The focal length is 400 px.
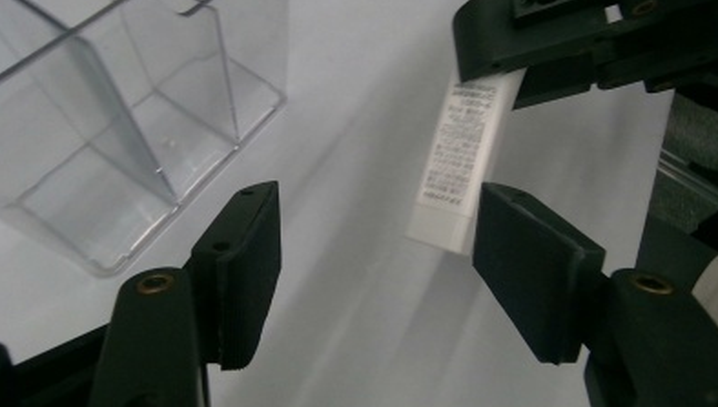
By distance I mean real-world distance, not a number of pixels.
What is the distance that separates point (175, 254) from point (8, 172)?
0.273 feet

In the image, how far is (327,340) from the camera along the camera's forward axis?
167mm

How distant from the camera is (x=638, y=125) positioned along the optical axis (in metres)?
0.256

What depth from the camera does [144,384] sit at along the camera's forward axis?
0.050m

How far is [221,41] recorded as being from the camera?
0.444 feet

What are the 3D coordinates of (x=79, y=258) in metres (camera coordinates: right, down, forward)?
(-0.105, 0.020, 0.145)

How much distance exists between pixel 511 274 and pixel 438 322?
95mm

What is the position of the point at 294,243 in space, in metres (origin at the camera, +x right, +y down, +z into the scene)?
(-0.030, 0.019, 0.183)

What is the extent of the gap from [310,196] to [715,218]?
0.427 meters

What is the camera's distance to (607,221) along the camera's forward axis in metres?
0.219

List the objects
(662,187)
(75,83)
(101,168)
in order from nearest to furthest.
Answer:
(75,83) < (101,168) < (662,187)

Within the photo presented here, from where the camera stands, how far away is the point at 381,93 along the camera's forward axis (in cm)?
23.0

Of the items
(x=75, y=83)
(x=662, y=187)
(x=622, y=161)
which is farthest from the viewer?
(x=662, y=187)

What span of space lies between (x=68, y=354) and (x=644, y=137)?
11.95 inches

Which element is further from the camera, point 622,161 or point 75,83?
point 622,161

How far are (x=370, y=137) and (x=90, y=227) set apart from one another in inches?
5.34

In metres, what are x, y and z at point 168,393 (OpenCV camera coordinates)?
(-0.024, 0.024, 0.048)

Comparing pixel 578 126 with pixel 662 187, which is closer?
pixel 578 126

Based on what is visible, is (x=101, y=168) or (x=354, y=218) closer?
(x=101, y=168)

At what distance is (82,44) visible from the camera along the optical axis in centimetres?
9.0

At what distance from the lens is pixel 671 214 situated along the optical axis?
3.605 feet

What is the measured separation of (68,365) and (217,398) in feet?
0.336

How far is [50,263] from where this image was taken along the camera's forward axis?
16.0 centimetres
